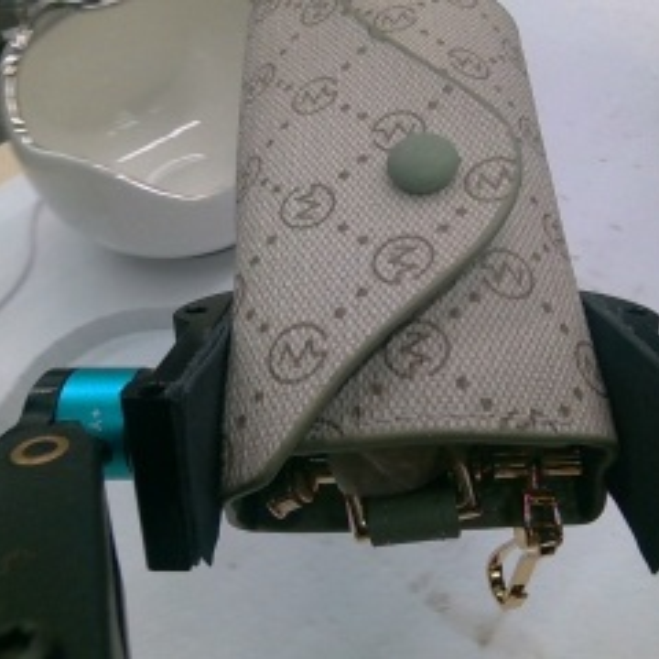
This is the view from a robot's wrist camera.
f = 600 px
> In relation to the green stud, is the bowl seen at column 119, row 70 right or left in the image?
Left.
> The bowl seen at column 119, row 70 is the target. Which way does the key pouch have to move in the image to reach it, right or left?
Left.
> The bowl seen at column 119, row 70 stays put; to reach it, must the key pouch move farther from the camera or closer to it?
Farther.
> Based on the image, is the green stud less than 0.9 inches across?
Yes.
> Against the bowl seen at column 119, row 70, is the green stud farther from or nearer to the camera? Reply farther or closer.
Closer.
